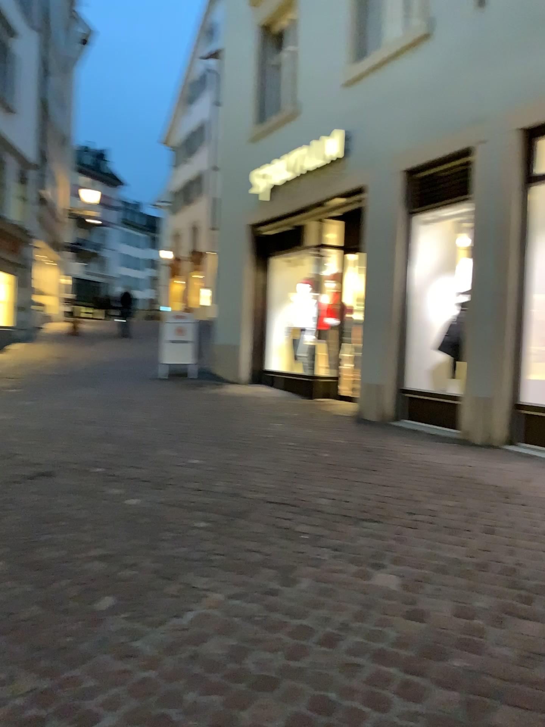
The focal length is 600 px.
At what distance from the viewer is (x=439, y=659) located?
2076 millimetres

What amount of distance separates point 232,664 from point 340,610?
1.71 ft

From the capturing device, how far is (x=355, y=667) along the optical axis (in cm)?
205

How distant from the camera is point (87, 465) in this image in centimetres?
464

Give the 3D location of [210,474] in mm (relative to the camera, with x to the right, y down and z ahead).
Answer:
(-441, 854, 4336)

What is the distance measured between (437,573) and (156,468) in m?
2.44

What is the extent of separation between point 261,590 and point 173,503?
4.19ft

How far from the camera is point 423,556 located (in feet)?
9.37

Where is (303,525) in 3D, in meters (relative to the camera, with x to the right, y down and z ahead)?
(0.18, 0.93, 3.31)

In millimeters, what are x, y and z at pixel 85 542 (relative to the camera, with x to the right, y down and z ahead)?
(-985, 988, 3189)

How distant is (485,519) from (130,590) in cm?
190

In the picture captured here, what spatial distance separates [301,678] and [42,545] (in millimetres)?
1757

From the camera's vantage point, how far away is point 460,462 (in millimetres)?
4480

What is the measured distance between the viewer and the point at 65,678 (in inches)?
80.9

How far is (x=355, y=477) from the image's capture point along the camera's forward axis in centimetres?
414

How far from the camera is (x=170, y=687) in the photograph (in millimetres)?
1997

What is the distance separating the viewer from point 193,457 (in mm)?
4797
